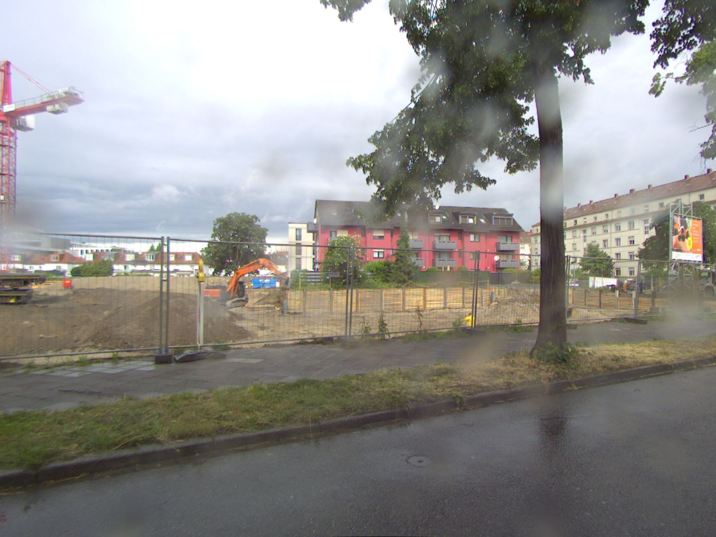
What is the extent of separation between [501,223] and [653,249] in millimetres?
24629

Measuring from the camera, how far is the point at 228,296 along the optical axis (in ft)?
186

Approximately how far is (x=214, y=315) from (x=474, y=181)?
2408 centimetres

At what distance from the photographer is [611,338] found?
9326 mm

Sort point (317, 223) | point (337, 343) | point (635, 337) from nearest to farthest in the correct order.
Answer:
point (337, 343)
point (635, 337)
point (317, 223)

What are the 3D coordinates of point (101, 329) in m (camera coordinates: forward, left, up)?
(26.30, 14.75, -3.39)

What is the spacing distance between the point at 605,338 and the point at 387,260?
4661cm

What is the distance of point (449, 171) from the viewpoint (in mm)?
7653

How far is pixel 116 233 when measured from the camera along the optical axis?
7.19 meters

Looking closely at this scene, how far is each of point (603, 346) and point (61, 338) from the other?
27.7 m

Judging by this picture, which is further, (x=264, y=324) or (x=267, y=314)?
(x=267, y=314)

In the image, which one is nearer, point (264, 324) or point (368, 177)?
point (368, 177)

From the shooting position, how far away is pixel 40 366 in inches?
813

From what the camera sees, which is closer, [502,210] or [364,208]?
[364,208]

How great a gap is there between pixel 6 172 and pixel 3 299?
2396 inches

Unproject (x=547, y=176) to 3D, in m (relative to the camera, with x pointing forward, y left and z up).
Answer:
(7.30, -3.21, 1.49)

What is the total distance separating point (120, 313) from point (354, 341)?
77.3 ft

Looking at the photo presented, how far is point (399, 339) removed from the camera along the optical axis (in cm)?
947

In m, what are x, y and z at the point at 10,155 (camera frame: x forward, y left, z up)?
(76.36, 57.18, 18.04)

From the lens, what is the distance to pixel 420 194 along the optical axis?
7.94m

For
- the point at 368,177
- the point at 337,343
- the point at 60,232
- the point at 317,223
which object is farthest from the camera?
the point at 317,223

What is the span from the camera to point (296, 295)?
45.2m

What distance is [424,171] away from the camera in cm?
736
